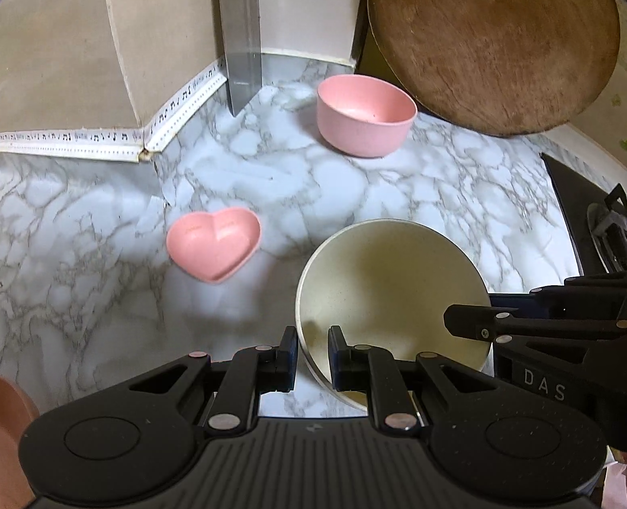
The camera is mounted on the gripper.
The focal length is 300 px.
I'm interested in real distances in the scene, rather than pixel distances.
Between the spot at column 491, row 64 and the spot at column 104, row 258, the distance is 50.7 cm.
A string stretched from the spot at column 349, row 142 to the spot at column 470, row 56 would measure 22.2 cm.
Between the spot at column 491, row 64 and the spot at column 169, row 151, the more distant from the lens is the spot at column 491, row 64.
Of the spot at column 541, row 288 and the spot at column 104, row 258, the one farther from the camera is the spot at column 104, row 258.
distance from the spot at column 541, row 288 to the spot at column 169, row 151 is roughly 30.9 cm
